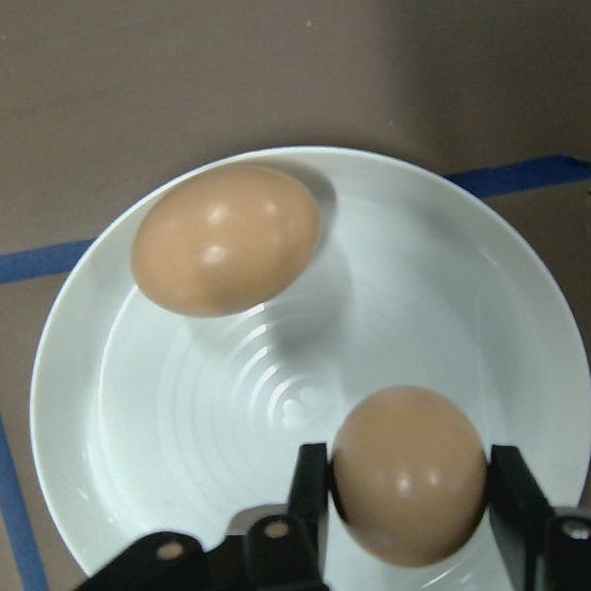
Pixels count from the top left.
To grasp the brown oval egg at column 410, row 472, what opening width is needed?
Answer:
3.6 centimeters.
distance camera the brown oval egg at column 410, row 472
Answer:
12.8 centimeters.
